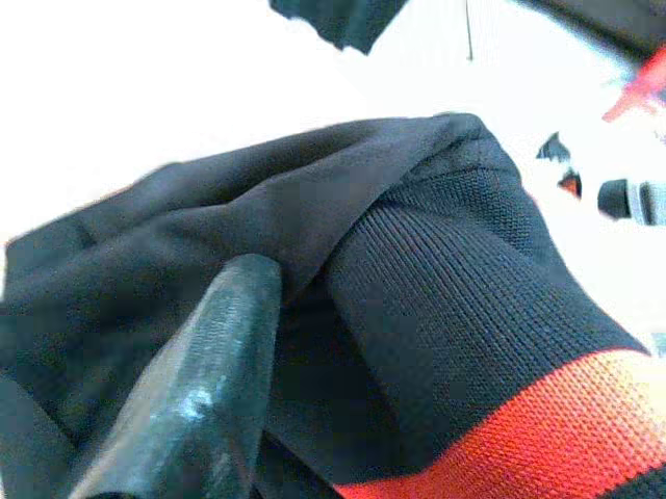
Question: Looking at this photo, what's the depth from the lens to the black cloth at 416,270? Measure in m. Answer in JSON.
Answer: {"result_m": 0.073}

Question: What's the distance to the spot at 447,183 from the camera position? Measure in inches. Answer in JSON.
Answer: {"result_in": 3.3}

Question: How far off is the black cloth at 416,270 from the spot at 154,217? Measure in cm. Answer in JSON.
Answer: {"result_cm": 7.2}

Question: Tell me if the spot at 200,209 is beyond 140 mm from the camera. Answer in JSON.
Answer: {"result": false}

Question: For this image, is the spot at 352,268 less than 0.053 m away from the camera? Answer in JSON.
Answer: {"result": false}

